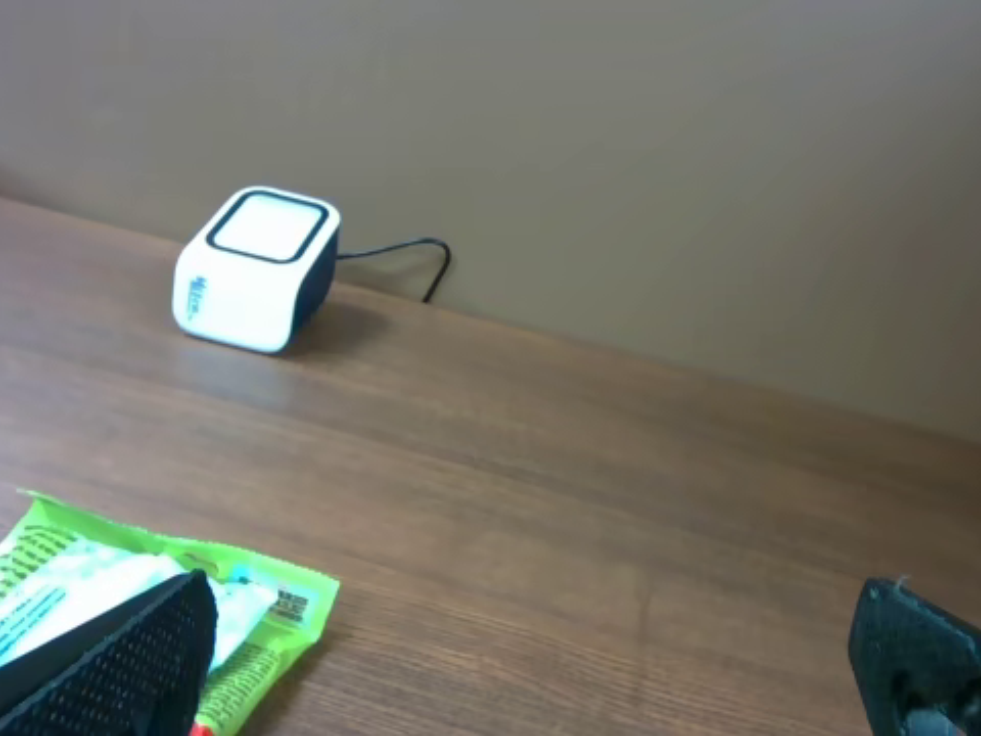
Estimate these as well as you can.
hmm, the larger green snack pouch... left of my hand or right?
left
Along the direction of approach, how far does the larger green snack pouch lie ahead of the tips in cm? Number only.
13.2
